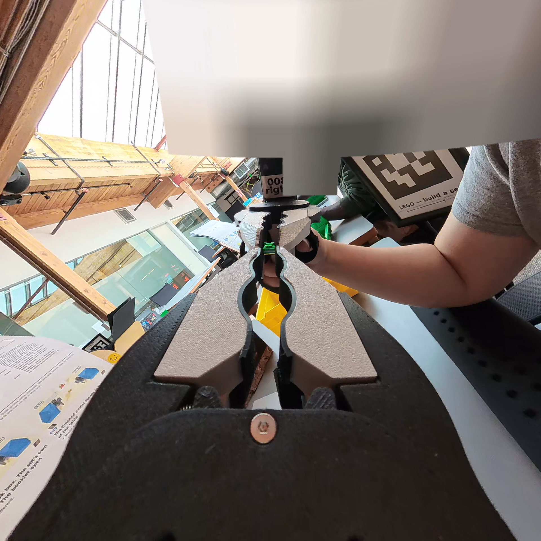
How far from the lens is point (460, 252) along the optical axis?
309 mm

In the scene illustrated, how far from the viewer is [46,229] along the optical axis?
13.668 ft

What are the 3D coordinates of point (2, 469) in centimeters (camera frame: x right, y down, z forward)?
(-37.6, 28.0, 31.9)

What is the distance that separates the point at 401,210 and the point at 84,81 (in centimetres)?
599.5

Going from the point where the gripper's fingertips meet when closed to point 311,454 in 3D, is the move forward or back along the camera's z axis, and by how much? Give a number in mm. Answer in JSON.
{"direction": "back", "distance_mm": 107}

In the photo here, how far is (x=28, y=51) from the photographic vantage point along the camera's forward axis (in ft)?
5.83

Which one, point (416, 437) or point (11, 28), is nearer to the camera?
point (416, 437)

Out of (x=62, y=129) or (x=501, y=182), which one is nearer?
(x=501, y=182)

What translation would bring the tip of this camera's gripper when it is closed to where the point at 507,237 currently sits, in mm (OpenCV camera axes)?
(283, -26, 119)

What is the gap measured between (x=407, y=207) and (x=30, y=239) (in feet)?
12.32

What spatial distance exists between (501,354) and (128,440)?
395 millimetres

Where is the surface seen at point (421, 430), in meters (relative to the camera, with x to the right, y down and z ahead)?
(0.035, 0.037, 0.053)

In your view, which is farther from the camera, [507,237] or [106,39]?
[106,39]

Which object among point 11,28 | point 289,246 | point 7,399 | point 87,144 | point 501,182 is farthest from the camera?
point 87,144

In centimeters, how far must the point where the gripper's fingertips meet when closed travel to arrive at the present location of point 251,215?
9.0

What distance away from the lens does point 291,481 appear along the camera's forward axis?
0.140 feet

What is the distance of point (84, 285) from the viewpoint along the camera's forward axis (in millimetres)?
2829

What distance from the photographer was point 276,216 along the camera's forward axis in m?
0.25

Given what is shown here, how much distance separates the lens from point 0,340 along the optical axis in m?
0.48

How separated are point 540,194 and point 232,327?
32.8 centimetres

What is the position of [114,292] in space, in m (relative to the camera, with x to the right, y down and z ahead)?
(-3.175, 0.439, 4.621)

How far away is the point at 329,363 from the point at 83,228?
20.448 feet

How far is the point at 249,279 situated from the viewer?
10.4cm

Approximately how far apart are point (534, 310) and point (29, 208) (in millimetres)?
6003

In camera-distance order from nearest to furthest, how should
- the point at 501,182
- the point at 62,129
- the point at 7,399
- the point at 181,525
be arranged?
the point at 181,525, the point at 501,182, the point at 7,399, the point at 62,129

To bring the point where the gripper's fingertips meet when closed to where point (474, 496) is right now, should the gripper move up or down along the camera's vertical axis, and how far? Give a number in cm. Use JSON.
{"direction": "down", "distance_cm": 5.8}

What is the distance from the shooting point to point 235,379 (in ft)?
0.24
